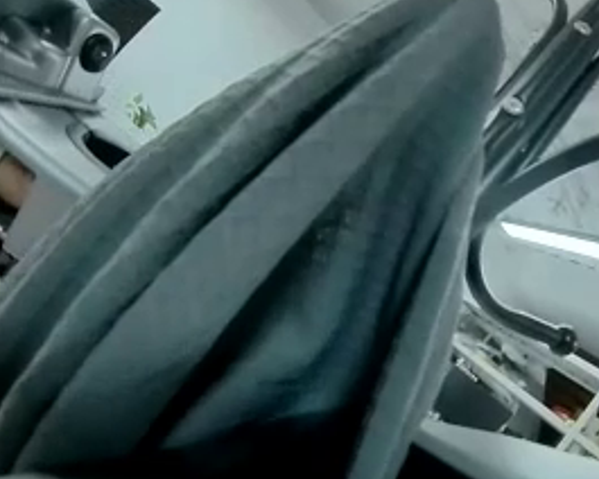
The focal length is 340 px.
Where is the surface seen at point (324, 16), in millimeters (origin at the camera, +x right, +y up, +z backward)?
(155, 1930, -2681)

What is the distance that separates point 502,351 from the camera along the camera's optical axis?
3178mm

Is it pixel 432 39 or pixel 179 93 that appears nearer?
pixel 432 39

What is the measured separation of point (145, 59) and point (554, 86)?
2994mm

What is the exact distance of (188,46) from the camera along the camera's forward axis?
2527mm

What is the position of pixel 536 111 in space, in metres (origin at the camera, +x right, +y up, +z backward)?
(0.142, 0.080, -0.170)

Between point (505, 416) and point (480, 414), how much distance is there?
0.171 metres

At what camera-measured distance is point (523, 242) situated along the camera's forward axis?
3307 millimetres

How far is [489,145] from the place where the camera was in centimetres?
16.9

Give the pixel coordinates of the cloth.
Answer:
(252, 267)

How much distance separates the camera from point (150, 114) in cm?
186.8

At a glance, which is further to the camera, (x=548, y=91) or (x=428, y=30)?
(x=548, y=91)

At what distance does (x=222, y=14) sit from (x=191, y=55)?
0.422 meters

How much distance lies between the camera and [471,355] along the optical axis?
2.488 meters

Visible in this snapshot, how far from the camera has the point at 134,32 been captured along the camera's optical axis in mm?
1893

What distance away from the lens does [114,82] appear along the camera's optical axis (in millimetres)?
2472

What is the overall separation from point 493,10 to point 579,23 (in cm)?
20.3

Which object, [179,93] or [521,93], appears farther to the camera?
[179,93]
